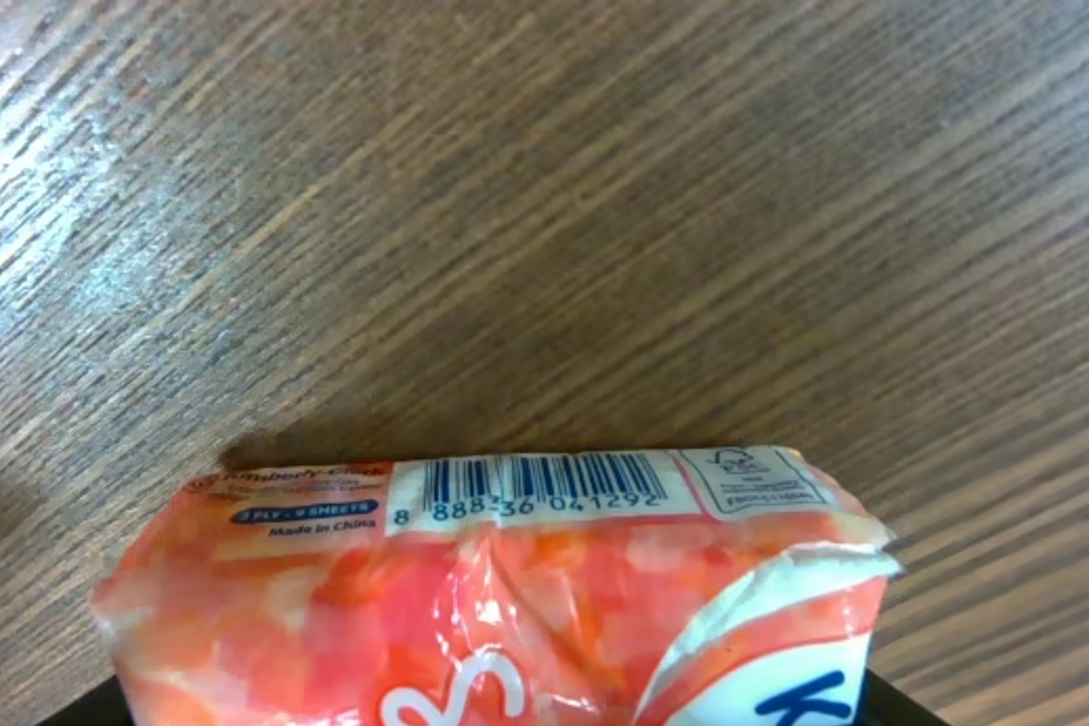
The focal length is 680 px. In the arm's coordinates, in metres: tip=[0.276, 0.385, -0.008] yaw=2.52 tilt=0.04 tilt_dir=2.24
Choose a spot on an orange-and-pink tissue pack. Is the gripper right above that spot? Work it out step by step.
Orange-and-pink tissue pack: pixel (506, 609)
Where the gripper would land: (497, 613)
Offset right in the image ≈ 0.000 m
Offset up in the image ≈ 0.026 m
Image right, in the arm's axes = (cos(yaw), sin(yaw)) = (cos(2.52), sin(2.52)) = (-0.813, 0.582)
Image up, in the arm's axes = (-sin(yaw), cos(yaw)) = (-0.582, -0.813)
Move = offset right * image right + offset up * image up = 0.000 * (-0.813, 0.582) + 0.026 * (-0.582, -0.813) = (-0.015, -0.021) m
New position = tip + move = (0.276, 0.385) + (-0.015, -0.021) = (0.261, 0.364) m
Length of the move = sqrt((-0.015)^2 + (-0.021)^2) = 0.026 m
Lined up (within 0.02 m)? 0.026 >= 0.02, so no
